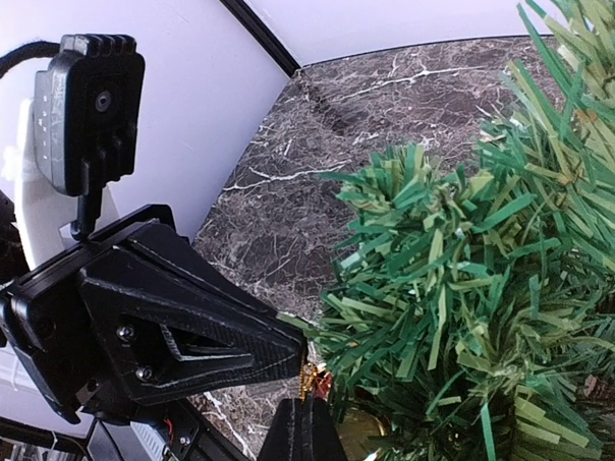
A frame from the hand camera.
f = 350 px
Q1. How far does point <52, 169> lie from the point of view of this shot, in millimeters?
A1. 93

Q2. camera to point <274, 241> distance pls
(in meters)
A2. 0.517

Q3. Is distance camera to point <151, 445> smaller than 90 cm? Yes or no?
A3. Yes.

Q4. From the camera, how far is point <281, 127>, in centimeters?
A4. 66.9

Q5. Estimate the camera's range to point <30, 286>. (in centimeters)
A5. 9.3

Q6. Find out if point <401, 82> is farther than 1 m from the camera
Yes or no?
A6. No.

